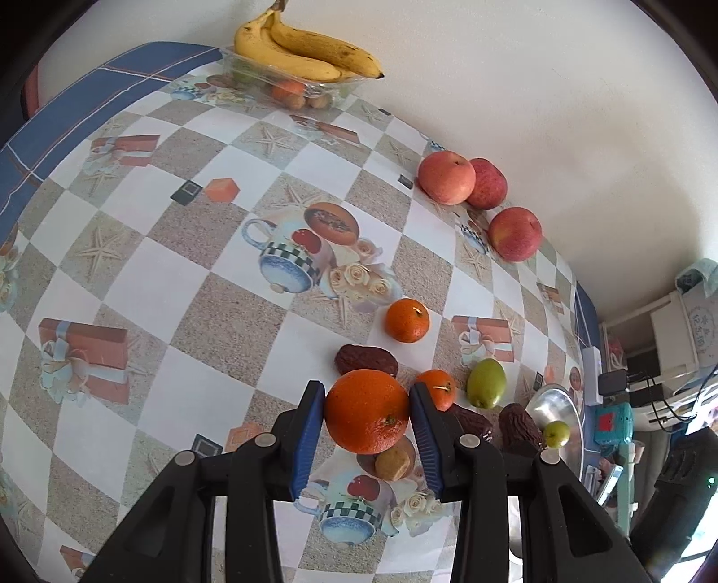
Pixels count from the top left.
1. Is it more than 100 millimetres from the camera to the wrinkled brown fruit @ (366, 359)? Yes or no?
Yes
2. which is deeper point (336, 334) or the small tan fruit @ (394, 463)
Point (336, 334)
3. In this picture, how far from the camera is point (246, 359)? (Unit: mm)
Roughly 166 millimetres
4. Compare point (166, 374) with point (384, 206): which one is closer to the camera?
Point (166, 374)
